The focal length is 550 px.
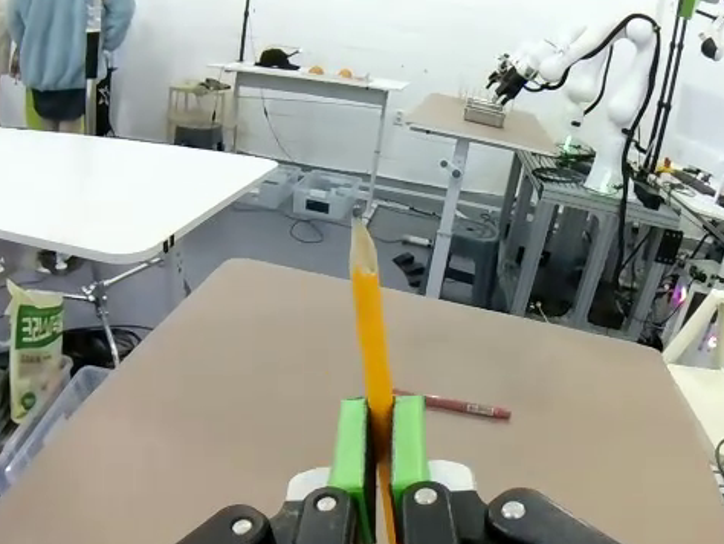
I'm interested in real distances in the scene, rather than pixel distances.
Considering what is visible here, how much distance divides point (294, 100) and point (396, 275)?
185.4 centimetres

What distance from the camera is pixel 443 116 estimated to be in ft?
7.776

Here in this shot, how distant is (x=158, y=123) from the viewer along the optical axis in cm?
425.9

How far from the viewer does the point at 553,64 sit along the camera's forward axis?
2.028 meters

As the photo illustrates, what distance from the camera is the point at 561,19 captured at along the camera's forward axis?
3489 mm

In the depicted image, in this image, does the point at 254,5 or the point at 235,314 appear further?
the point at 254,5

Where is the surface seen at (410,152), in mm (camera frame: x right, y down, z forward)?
(359, -904, 4094)

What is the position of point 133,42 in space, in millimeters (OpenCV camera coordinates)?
(-1869, -1876, 3996)

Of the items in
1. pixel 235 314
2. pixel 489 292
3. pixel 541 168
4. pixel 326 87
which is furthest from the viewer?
pixel 326 87

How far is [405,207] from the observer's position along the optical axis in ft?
13.070

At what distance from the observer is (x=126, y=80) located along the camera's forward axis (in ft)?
13.598

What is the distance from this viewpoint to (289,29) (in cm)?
381.9

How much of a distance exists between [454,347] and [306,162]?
378.9 cm

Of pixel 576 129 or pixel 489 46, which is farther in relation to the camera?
pixel 489 46

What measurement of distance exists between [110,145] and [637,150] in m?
2.597

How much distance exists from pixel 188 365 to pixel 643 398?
0.496 meters

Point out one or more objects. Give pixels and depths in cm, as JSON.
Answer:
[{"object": "pencil", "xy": [373, 317], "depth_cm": 13.7}]

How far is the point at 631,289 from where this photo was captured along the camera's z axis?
2.537 meters
